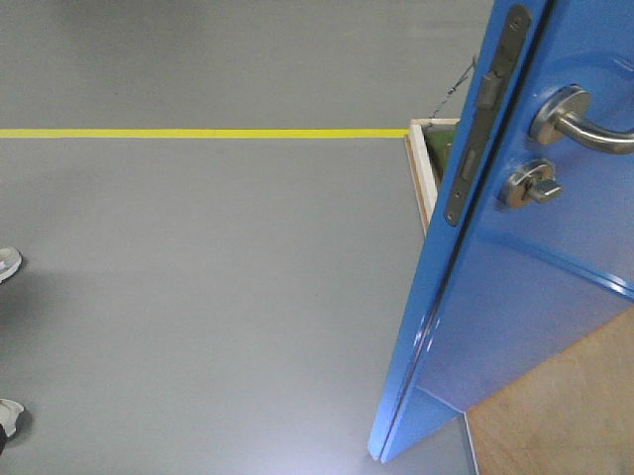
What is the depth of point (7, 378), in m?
1.33
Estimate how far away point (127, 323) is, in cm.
147.2
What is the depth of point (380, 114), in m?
2.06
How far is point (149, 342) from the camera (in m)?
1.42
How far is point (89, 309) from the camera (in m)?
1.48
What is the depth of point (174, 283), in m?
1.54
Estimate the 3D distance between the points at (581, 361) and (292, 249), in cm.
90.0
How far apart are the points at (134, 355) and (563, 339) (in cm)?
120.4
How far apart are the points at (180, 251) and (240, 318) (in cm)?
33.0
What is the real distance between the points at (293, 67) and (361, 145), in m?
0.62
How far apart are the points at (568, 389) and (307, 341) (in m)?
0.71
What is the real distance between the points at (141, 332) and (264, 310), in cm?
36.9
